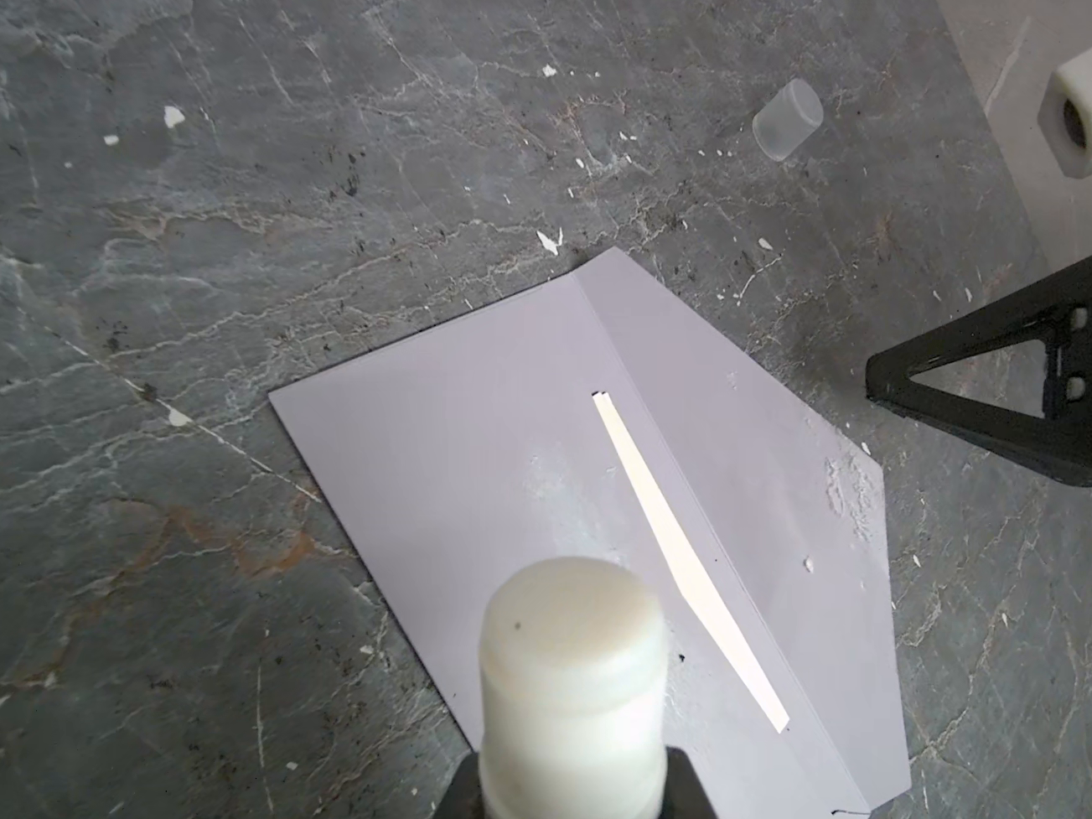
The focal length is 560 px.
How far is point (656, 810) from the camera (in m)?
0.073
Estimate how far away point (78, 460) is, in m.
0.121
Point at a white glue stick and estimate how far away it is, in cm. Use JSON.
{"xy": [573, 628], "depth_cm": 6.3}
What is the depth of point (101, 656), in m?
0.116
